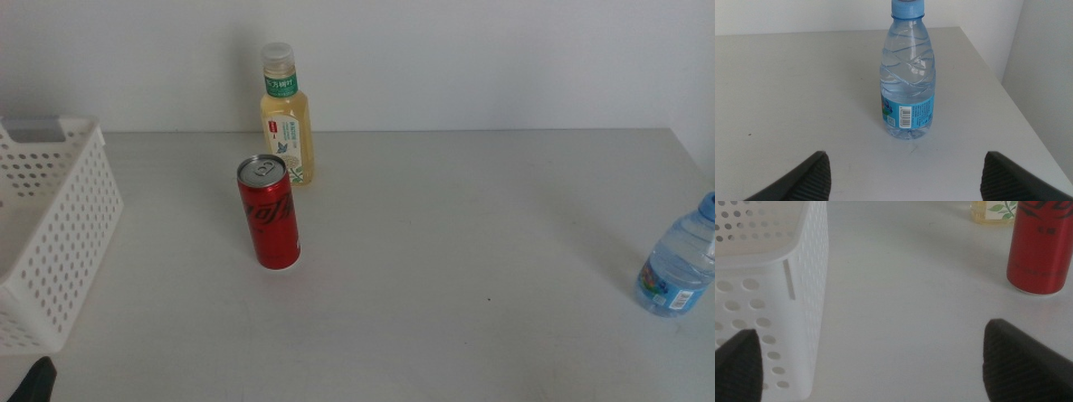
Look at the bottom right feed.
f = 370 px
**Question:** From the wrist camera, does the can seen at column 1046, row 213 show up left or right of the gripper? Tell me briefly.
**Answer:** Hmm, right.

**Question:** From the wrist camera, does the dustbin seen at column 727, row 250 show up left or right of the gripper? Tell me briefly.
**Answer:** Hmm, left.

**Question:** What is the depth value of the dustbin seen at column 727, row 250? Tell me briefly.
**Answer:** 48.1 centimeters from the camera.

